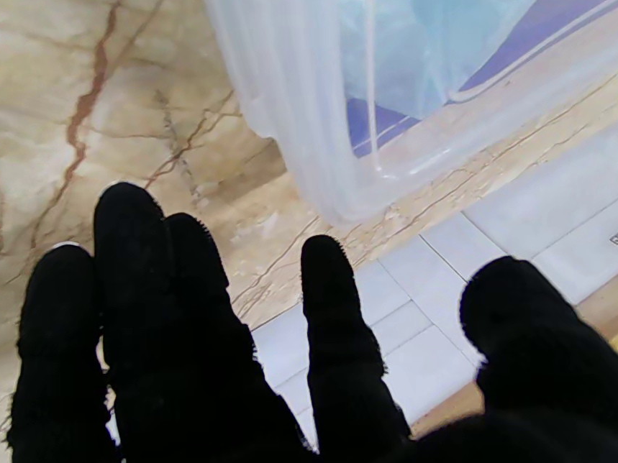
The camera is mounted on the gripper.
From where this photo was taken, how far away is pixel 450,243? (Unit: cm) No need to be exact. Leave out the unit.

40

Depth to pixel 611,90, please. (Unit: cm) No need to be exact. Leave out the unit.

38

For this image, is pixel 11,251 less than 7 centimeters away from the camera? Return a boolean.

False

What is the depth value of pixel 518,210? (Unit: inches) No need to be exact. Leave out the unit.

16

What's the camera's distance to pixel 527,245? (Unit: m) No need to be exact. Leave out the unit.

0.39

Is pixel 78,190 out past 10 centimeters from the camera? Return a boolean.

True

